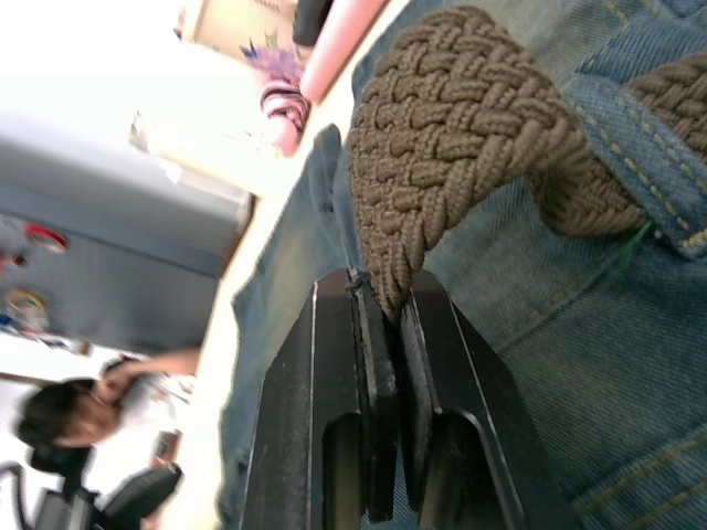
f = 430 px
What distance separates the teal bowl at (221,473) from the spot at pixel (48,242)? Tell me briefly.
I don't see a teal bowl.
What's the depth of the belt at (442,120) in this frame? Tell me briefly.
The camera depth at the belt at (442,120) is 73mm.
Please estimate how far the spot at pixel (387,144) lies from the spot at pixel (675,129). Answer in a sentence.
The spot at pixel (387,144) and the spot at pixel (675,129) sit about 57mm from each other.
Please compute the straight-line distance between the spot at pixel (671,433) and the spot at pixel (208,137). Answer in a sentence.
The spot at pixel (671,433) and the spot at pixel (208,137) sit about 652mm from each other.
